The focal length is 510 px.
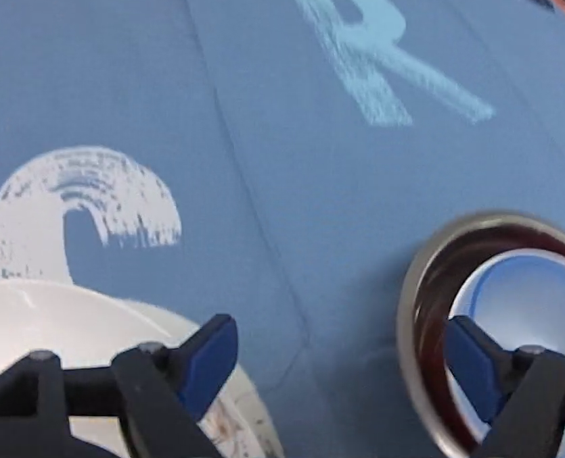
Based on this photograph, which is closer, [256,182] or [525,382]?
[525,382]

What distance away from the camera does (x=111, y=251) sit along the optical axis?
23.6 centimetres

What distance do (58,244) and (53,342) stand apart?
0.242 ft

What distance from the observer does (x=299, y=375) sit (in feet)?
0.727

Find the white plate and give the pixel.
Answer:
[17, 348]

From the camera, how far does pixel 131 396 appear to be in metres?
0.083

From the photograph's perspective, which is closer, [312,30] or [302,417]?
[302,417]

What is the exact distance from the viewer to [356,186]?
286 mm

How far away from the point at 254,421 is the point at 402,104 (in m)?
0.231

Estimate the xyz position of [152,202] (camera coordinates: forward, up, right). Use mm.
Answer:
(254, 13, -67)

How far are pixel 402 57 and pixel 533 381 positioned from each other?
0.326 metres

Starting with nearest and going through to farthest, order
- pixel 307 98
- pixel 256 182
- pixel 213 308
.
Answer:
pixel 213 308, pixel 256 182, pixel 307 98

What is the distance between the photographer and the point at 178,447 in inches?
2.70

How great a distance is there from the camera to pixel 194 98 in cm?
29.8

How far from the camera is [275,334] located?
230 mm

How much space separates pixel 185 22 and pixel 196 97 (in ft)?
0.259

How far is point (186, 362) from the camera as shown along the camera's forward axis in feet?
0.357

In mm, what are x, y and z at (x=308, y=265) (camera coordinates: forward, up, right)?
(253, -18, 13)

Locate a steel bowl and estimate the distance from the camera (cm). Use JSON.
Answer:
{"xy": [417, 294], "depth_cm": 20.4}
